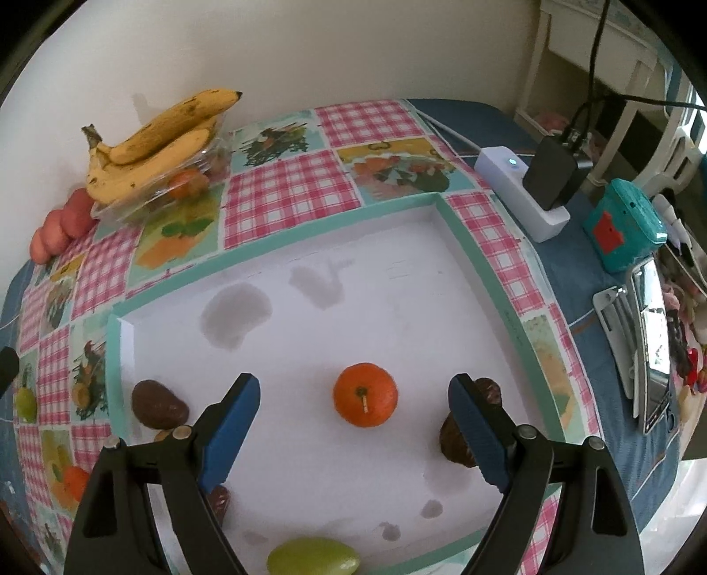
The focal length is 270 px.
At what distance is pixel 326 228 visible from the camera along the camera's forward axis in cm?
18.1

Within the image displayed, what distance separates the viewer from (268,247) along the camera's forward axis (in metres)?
0.177

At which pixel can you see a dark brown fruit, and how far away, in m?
(157, 405), 0.132 m

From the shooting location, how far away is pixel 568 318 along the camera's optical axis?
17.2 centimetres

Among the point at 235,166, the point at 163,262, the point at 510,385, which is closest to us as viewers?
the point at 510,385

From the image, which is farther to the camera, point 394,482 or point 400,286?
point 400,286

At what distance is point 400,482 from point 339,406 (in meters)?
0.062

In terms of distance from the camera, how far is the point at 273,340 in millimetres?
172

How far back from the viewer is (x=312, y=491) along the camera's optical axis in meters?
0.133

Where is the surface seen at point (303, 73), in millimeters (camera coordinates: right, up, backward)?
(-66, 308, -262)

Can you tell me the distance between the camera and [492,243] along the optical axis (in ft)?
0.644

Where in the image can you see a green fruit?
(314, 555)

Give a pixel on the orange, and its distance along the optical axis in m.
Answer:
(365,394), 0.130 m

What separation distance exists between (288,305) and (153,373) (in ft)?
0.405

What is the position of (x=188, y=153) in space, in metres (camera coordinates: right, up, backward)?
(-0.163, 0.150, -0.204)

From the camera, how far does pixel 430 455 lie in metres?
0.140

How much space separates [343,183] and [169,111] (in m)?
0.211

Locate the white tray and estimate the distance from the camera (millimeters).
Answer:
(486,274), 162 millimeters

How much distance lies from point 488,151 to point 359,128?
15.4 cm

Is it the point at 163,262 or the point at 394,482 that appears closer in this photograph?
the point at 394,482

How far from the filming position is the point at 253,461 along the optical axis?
0.140 metres
